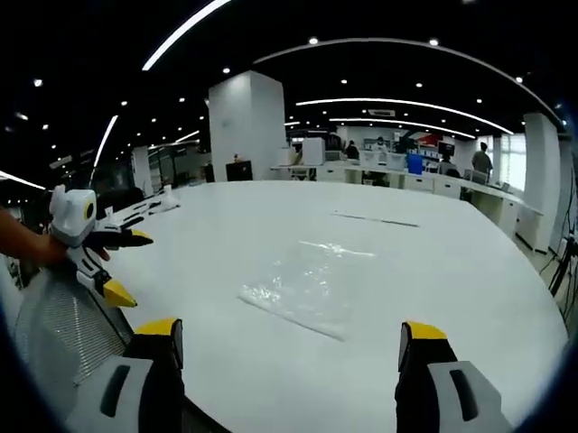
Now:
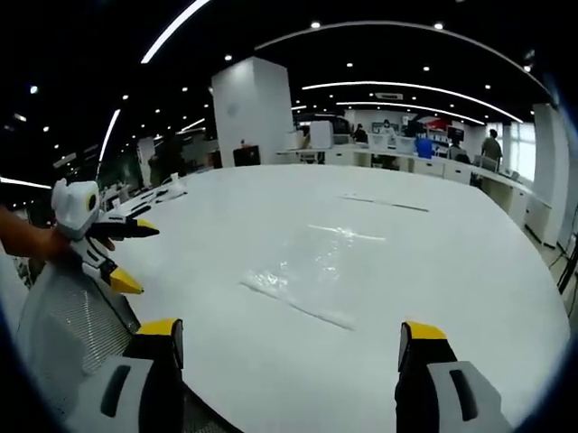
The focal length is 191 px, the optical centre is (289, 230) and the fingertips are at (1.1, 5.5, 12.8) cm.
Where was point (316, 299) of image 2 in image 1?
[308, 312]
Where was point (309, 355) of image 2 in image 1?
[303, 365]
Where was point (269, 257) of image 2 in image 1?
[262, 272]
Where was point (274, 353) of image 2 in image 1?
[268, 363]
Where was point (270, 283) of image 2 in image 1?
[263, 297]
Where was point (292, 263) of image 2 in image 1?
[284, 278]
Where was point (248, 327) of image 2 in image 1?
[243, 339]
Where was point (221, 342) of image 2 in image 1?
[216, 353]
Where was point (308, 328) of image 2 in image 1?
[301, 340]
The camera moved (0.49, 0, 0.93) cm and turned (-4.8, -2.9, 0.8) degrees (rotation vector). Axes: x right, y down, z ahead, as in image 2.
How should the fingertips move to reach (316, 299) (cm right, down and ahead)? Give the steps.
Same point in image 1: (308, 312)
Lens distortion: small
With the camera's turn undone = (308, 312) rotated by (4.8, 2.9, -0.8) degrees = (318, 294)
Shift in y = 294 - 299 = -5 px, too small to triangulate
Depth ≈ 23.4 cm
Right of the camera ≈ 3.4 cm
Down from the camera ≈ 8.9 cm
From the fingertips = (right, down, depth) - fingertips = (3.4, 8.9, 23.4) - (1.1, 5.5, 12.8) = (2.3, 3.4, 10.6) cm
Would the fingertips close on that exact spot? no
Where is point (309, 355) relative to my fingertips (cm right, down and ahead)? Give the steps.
Same point in image 1: (303, 365)
Lens distortion: too large to triangulate
Depth ≈ 16.3 cm
Right of the camera ≈ 2.0 cm
Down from the camera ≈ 12.7 cm
From the fingertips = (right, down, depth) - fingertips = (2.0, 12.7, 16.3) - (1.1, 5.5, 12.8) = (0.9, 7.2, 3.5) cm
Would the fingertips close on that exact spot? no
